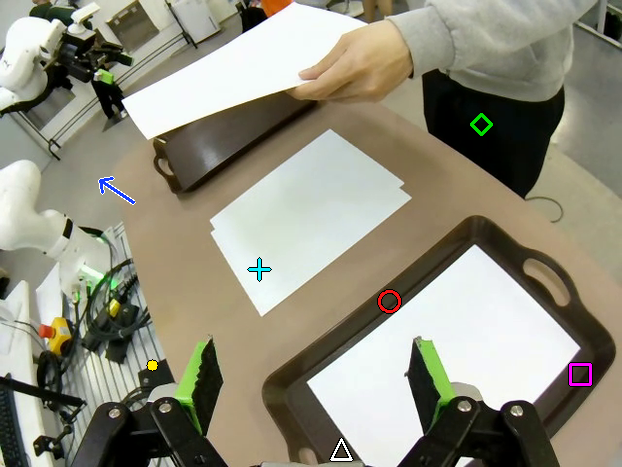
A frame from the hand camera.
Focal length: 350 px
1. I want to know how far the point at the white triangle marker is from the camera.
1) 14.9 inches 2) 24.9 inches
1)
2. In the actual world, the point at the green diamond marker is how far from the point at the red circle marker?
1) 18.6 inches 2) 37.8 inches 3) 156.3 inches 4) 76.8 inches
1)
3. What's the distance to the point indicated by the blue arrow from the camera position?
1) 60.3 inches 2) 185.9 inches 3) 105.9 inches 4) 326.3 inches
3)
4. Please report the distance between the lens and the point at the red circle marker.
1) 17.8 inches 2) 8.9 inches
1)
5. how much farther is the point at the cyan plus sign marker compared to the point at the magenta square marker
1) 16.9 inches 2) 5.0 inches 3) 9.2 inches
3)
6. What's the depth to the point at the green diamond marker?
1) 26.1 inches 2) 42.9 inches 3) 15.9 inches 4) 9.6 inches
1)
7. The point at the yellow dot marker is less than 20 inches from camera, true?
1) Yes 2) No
2)
